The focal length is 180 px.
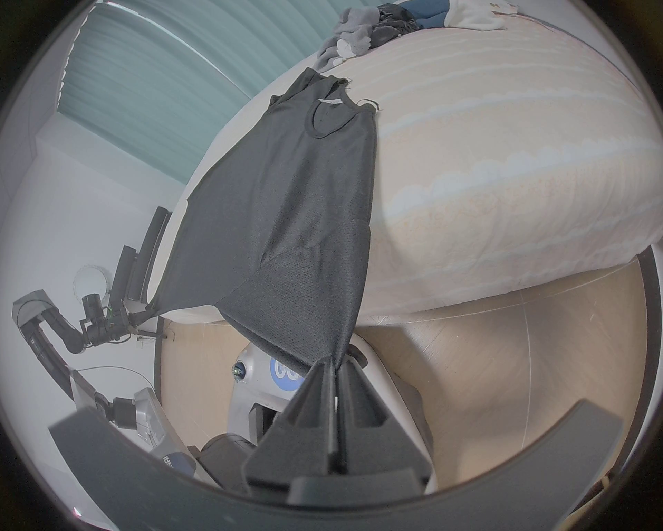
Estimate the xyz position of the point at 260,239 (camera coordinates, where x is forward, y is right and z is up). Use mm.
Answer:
(187, -78, 28)

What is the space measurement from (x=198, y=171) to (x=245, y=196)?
935 mm

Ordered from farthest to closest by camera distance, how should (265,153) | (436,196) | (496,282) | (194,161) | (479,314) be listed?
1. (194,161)
2. (479,314)
3. (265,153)
4. (496,282)
5. (436,196)

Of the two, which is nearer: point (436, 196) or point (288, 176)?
point (436, 196)

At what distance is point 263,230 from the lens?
18.6cm

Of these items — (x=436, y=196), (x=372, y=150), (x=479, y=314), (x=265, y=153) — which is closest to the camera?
(x=436, y=196)

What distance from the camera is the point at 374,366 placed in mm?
260

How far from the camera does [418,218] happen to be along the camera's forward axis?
11.2cm

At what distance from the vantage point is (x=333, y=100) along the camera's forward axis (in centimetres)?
18.0

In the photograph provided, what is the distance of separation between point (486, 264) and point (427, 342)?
36.5 centimetres

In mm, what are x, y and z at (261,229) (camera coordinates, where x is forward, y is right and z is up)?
(191, -79, 41)

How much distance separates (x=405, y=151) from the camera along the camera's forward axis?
114 millimetres

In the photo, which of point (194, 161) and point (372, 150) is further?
point (194, 161)

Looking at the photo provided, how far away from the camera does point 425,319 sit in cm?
43.2

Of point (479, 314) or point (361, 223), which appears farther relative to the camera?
point (479, 314)

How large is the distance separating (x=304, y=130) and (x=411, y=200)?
189mm

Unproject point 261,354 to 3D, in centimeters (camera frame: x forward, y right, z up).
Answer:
(35.4, -15.4, -19.5)

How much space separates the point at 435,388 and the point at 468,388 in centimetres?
8.2

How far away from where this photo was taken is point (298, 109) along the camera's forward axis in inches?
9.47

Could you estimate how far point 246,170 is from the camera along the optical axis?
264mm

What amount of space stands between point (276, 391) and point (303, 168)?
37.9 cm

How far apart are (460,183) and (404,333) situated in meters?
0.443

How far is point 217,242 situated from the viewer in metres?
0.251
